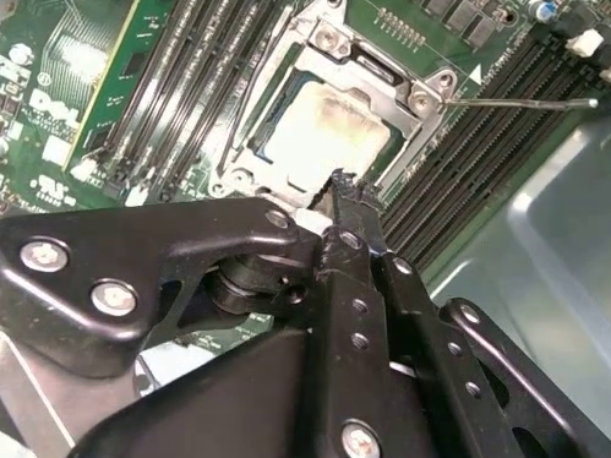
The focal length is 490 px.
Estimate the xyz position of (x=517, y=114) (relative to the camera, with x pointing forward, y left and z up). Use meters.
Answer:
(0.207, -0.091, 0.049)

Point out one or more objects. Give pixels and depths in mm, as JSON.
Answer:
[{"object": "thin metal lever", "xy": [522, 102], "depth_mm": 203}, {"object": "cpu cover", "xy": [393, 80], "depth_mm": 197}]

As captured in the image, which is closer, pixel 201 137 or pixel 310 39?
pixel 310 39

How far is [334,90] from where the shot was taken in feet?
0.637

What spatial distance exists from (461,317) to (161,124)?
0.148 metres

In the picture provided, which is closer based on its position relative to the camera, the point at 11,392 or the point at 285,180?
the point at 11,392

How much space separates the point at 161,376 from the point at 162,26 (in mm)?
211

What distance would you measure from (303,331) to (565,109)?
176mm

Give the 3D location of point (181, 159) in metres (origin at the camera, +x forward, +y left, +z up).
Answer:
(0.213, 0.054, 0.030)

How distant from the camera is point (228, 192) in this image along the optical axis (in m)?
0.224

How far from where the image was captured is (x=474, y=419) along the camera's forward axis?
2.95 inches

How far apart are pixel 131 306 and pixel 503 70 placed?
183mm

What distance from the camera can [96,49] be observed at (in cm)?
19.1

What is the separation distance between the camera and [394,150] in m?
0.211

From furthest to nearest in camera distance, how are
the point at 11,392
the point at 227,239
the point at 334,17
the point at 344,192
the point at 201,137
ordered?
the point at 201,137 → the point at 334,17 → the point at 344,192 → the point at 227,239 → the point at 11,392

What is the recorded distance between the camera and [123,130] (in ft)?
0.667

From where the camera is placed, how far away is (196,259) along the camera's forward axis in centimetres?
9.2

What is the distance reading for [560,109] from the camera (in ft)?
0.674
